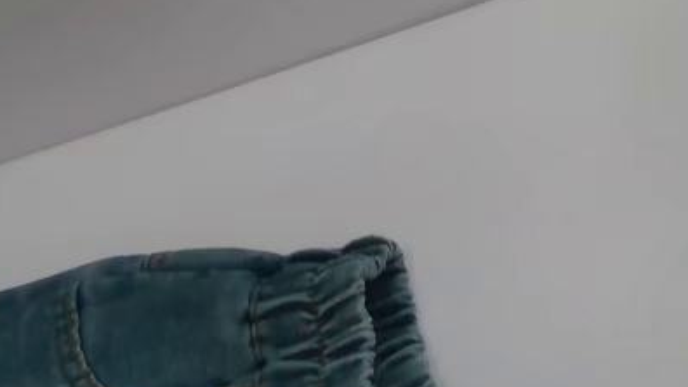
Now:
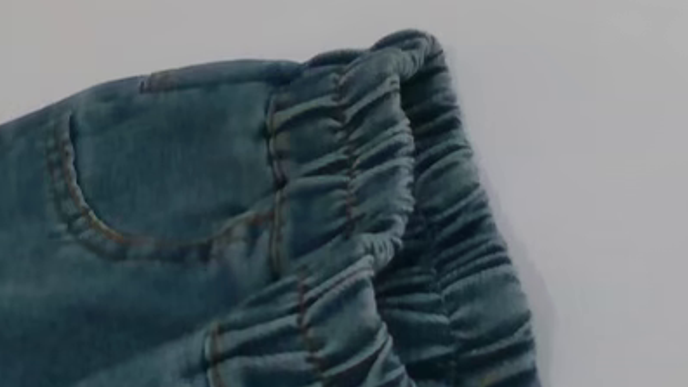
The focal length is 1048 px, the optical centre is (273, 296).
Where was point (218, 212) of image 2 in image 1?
[204, 383]
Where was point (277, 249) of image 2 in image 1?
out of view
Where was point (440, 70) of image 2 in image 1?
[400, 271]
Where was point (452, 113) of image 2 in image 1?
[409, 310]
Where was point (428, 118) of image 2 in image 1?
[388, 314]
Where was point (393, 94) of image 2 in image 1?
[359, 296]
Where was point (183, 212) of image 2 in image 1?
[174, 382]
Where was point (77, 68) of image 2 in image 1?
[84, 241]
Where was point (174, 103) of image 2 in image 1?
[170, 283]
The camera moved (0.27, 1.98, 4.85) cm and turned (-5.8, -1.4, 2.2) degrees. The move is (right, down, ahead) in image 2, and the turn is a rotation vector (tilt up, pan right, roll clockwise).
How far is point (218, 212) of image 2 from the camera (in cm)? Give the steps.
In image 1: (204, 383)
Lens distortion: small
With the camera's turn undone = (204, 383) rotated by (5.8, 1.4, -2.2) degrees = (231, 279)
Parallax in y = 279 - 212 = 67 px
Pixels from centre = 279 - 296 = -17 px
Depth = (focal length · move down - pixels from centre · move ahead) / parallax = (1048 · 1.98 - (-17) · 4.85) / 67 = (2075.04 - (-82.45)) / 67 = 2157.49 / 67 = 32.2 cm
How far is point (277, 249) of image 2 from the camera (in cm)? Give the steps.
In image 1: out of view, so can't triangulate
Estimated depth ≈ 28.7 cm
